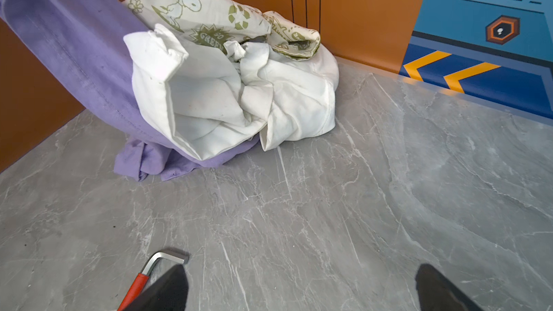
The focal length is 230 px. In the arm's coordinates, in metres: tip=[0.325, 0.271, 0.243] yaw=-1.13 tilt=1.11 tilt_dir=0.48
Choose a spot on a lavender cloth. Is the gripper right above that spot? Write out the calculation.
Lavender cloth: pixel (67, 18)
Where the gripper would land: (313, 309)
Error right in the image ≈ -0.230 m
Error up in the image ≈ 0.216 m
Image right, in the arm's axes = (cos(yaw), sin(yaw)) = (cos(-1.13), sin(-1.13)) = (0.427, -0.904)
Image up, in the arm's axes = (-sin(yaw), cos(yaw)) = (0.904, 0.427)
Move = error right × image right + error up × image up = -0.230 × (0.427, -0.904) + 0.216 × (0.904, 0.427) = (0.097, 0.300) m
New position = tip + move = (0.325, 0.271) + (0.097, 0.300) = (0.422, 0.571) m
Distance to move = √(0.097² + 0.300²) = 0.315 m
Lined up (within 0.02 m)? 0.315 ≥ 0.02, so no
